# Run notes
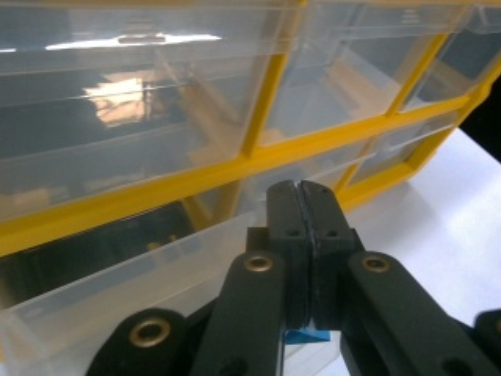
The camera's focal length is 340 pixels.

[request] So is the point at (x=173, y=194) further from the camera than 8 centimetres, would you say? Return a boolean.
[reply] true
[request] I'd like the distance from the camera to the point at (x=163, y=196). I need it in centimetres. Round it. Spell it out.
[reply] sixteen centimetres
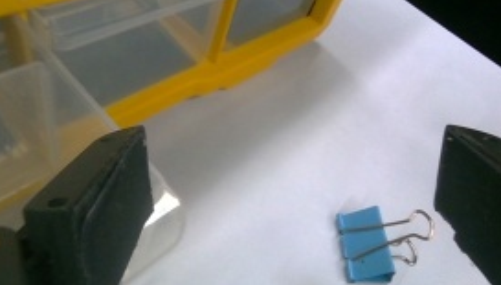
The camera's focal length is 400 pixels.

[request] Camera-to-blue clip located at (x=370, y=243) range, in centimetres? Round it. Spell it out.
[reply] twenty-four centimetres
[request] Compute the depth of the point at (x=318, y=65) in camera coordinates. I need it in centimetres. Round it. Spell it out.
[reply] thirty-five centimetres
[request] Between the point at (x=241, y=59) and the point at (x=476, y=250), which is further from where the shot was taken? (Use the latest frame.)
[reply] the point at (x=241, y=59)
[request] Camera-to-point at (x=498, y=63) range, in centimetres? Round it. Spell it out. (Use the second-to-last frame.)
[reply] twenty-seven centimetres
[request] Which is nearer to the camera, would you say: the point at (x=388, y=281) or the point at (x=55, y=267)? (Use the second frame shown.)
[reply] the point at (x=55, y=267)
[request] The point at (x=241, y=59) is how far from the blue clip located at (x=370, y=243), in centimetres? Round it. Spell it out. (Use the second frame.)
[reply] fifteen centimetres
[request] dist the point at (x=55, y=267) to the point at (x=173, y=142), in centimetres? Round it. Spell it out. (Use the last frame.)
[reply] nineteen centimetres
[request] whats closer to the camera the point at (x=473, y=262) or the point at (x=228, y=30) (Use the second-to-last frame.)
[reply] the point at (x=228, y=30)
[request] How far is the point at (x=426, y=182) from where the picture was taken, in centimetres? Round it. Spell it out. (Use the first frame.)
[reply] forty centimetres
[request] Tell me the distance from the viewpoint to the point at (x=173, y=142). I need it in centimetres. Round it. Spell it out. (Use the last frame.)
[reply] twenty-six centimetres
